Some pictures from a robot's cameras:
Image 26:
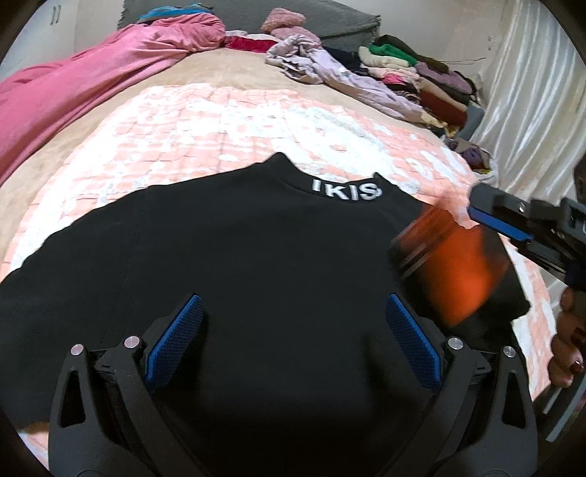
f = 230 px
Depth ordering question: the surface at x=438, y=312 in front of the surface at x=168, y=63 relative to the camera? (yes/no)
Yes.

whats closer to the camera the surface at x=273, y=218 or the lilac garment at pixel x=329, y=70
The surface at x=273, y=218 is closest.

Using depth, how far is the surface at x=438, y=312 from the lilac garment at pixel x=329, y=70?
Around 818 millimetres, point to point.

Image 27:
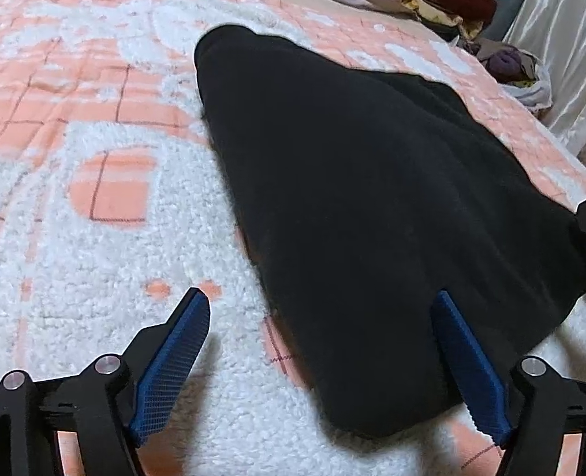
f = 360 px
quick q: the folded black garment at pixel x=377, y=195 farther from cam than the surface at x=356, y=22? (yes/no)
No.

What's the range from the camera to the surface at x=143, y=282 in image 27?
Somewhere near 141 millimetres.

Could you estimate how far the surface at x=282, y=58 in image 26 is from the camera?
The camera is 623 millimetres from the surface at x=282, y=58 in image 26.

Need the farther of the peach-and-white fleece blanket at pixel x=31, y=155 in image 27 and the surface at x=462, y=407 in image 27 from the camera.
I think the peach-and-white fleece blanket at pixel x=31, y=155 in image 27.

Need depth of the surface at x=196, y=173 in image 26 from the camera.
Close to 203 millimetres.

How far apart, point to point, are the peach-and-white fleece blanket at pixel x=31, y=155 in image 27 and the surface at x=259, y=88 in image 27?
About 137 millimetres, straight-line.

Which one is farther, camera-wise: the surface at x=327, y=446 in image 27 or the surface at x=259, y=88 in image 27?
It's the surface at x=259, y=88 in image 27.

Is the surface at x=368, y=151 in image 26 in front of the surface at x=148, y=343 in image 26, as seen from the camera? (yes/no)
No.

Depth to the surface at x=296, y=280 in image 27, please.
The surface at x=296, y=280 in image 27 sits about 133 millimetres away.

